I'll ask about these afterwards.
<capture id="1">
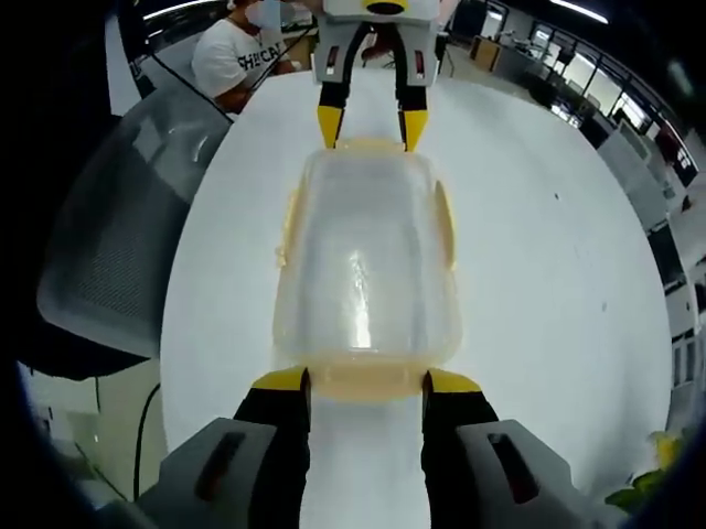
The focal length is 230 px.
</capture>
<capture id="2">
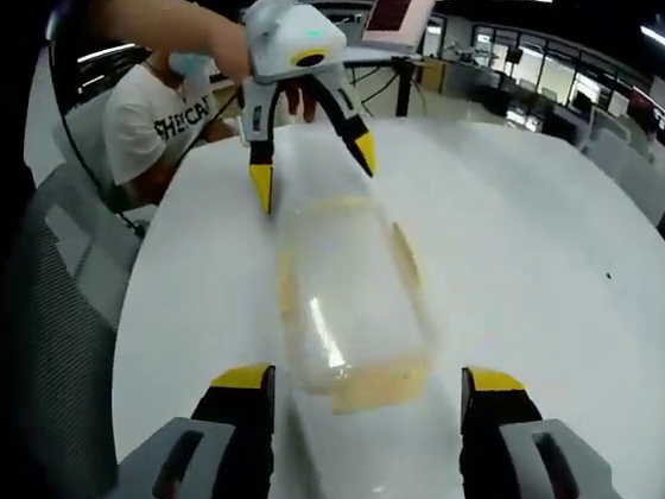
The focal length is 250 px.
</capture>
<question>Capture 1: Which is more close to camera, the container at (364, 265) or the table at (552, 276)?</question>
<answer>The container.</answer>
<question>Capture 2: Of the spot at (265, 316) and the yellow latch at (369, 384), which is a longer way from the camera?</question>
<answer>The spot at (265, 316).</answer>
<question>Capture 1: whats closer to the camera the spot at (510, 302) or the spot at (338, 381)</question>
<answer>The spot at (338, 381).</answer>
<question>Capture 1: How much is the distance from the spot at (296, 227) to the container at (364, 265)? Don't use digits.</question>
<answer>Three inches.</answer>
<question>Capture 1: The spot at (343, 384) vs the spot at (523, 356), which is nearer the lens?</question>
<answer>The spot at (343, 384).</answer>
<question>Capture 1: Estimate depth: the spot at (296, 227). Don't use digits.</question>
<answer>Nine inches.</answer>
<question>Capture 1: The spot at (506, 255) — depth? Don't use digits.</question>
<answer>Nine inches.</answer>
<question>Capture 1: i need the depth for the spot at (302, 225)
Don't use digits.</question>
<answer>Nine inches.</answer>
